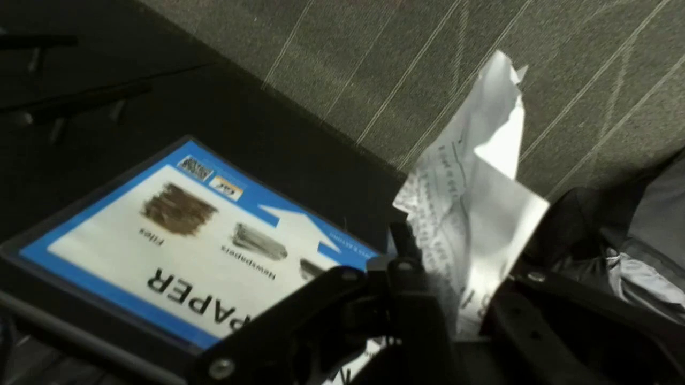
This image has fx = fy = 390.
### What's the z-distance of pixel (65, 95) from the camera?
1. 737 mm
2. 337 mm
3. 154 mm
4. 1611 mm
2

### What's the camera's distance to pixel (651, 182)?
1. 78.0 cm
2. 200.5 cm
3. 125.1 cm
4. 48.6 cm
1

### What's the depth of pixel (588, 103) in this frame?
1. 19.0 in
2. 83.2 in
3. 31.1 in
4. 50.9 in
3

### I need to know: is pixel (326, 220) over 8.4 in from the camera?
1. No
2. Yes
2

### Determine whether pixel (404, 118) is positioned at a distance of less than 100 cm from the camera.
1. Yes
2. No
1

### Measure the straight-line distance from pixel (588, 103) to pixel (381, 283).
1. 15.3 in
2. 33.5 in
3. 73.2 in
2

